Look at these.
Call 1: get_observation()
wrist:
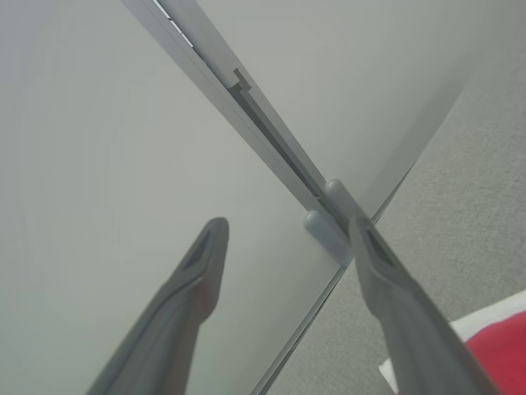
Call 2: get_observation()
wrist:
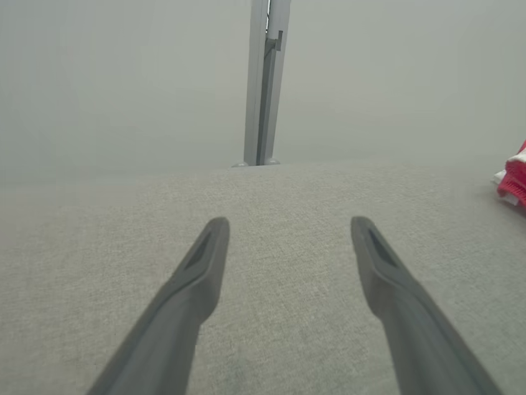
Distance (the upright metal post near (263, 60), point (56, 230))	18.2 in
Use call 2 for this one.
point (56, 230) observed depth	8.9 in
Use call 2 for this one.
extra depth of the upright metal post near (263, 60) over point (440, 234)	12.6 in
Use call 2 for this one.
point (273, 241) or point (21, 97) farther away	Point (21, 97)
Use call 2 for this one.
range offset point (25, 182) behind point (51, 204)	11.1 in
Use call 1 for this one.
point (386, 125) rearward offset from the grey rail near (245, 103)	6.1 in
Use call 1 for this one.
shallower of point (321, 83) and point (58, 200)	Point (58, 200)
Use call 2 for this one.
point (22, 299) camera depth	6.8 in
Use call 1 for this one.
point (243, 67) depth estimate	16.9 in
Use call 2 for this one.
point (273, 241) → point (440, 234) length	5.6 in
